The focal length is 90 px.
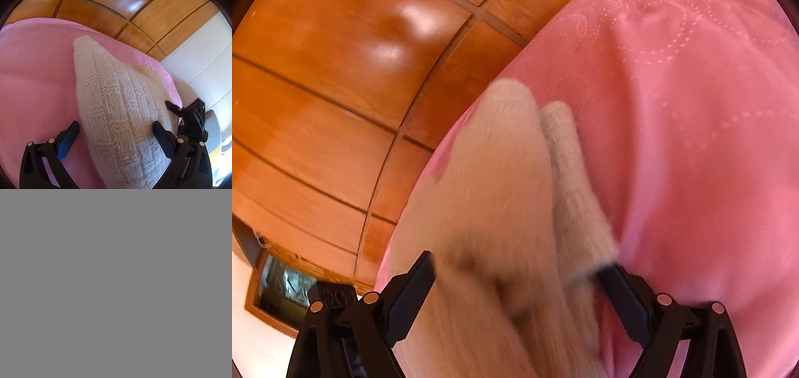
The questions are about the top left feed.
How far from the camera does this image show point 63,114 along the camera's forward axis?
109 millimetres

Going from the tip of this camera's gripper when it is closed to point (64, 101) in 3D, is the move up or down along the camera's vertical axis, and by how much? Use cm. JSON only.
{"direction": "up", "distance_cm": 2.8}

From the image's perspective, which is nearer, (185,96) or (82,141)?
(82,141)

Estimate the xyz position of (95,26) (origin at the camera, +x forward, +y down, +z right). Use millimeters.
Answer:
(364, -382, -113)

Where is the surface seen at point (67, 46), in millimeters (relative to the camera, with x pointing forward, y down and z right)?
(175, -127, -122)

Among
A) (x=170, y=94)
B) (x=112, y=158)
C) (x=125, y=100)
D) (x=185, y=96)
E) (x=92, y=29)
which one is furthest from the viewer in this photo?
(x=185, y=96)

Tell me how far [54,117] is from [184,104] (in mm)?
1198

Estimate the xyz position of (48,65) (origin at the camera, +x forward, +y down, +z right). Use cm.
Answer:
(12.4, -5.9, -12.5)

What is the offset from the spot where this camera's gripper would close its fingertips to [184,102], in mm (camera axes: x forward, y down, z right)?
(732, 28, 831)

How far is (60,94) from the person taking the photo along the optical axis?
0.390 feet

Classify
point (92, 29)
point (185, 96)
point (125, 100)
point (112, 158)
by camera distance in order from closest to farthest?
point (112, 158) → point (125, 100) → point (92, 29) → point (185, 96)

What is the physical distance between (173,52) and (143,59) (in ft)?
2.204

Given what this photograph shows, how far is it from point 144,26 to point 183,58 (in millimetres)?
686

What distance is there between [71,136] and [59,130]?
0.087 ft

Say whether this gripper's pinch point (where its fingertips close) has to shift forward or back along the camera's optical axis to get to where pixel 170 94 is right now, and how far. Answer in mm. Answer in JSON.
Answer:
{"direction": "forward", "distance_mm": 409}

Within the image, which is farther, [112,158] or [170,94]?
[170,94]

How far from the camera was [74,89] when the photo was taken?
137 millimetres

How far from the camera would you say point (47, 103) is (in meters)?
0.099

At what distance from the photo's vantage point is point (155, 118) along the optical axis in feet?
0.401

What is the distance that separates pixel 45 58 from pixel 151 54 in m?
0.905

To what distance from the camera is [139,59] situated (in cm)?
47.4

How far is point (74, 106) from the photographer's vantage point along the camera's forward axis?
12.5 centimetres

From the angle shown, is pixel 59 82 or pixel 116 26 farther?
pixel 116 26

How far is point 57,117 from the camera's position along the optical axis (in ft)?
0.334

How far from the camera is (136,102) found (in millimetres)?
117

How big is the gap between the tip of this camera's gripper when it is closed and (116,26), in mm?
528

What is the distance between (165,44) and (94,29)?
0.694 m
